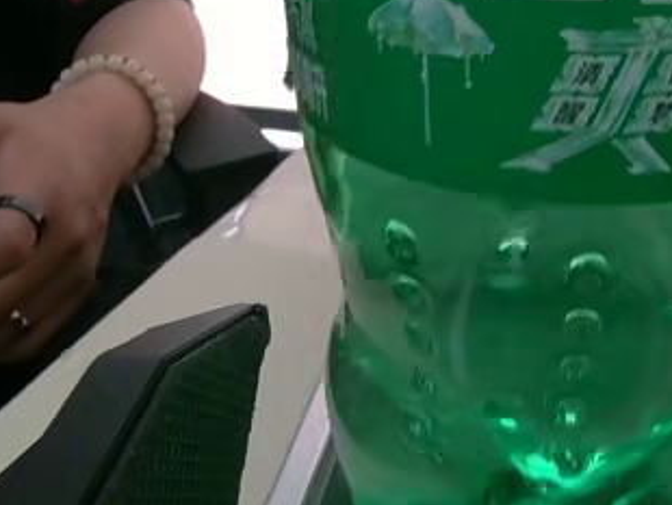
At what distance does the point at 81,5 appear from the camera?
2.229ft

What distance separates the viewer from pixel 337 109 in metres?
0.087

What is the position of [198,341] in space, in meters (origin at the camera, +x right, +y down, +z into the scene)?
(-0.013, 0.009, 0.088)

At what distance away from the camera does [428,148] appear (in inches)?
3.19

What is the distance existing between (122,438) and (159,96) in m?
0.492

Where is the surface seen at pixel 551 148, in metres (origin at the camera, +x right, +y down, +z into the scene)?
(0.019, -0.009, 0.076)

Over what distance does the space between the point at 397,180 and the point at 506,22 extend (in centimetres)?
2.1

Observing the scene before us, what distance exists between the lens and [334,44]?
83 millimetres

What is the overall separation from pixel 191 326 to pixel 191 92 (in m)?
0.542

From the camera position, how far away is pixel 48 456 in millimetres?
70

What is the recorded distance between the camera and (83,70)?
52.4 cm

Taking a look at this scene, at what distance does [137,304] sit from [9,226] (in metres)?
0.107

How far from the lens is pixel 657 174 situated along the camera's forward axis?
0.250 feet

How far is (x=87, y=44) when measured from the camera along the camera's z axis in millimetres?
621

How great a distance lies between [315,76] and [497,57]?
0.077ft

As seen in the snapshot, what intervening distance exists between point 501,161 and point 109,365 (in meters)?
0.040

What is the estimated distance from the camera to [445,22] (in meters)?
0.073

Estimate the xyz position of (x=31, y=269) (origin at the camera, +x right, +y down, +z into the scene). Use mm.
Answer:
(-141, 8, 427)
